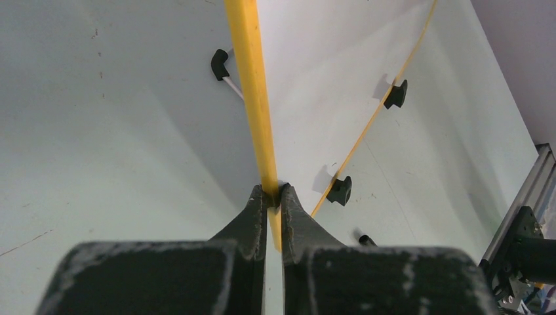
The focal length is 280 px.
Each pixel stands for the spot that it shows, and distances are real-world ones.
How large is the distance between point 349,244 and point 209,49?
0.230 meters

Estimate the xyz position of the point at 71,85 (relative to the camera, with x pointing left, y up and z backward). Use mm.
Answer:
(138, 47, -184)

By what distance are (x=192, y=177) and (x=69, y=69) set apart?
0.352 ft

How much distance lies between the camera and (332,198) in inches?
10.55

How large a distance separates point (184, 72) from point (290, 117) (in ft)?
0.458

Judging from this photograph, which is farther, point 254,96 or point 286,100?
point 286,100

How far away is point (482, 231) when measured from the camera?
41.0 cm

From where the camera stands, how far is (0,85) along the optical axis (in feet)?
0.545

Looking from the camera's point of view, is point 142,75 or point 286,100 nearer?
point 286,100

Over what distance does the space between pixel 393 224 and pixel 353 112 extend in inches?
6.18

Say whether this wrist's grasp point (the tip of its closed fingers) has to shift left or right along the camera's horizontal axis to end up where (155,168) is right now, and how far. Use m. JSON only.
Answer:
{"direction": "left", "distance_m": 0.088}

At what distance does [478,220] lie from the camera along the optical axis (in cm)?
40.9

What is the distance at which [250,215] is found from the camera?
0.330 ft

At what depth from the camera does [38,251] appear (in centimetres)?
16.2

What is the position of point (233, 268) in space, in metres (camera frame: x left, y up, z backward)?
(0.006, -0.015, -0.038)

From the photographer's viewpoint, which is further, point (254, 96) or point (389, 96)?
point (389, 96)

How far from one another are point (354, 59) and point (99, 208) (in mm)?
186

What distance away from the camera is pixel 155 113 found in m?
0.208

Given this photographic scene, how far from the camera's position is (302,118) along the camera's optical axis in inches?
5.40

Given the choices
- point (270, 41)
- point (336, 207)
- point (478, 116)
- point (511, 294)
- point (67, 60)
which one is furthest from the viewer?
point (478, 116)

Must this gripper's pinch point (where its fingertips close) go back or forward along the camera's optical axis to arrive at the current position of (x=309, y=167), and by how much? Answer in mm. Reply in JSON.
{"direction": "forward", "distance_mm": 31}

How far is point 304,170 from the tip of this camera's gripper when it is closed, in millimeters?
31

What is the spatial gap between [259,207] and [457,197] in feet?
1.250

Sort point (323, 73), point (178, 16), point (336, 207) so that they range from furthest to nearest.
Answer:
1. point (336, 207)
2. point (178, 16)
3. point (323, 73)

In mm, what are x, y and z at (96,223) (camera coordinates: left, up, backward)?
(117, -42, -178)

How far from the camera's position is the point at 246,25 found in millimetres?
75

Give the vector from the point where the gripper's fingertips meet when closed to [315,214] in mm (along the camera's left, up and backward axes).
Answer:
(-35, -34, -115)
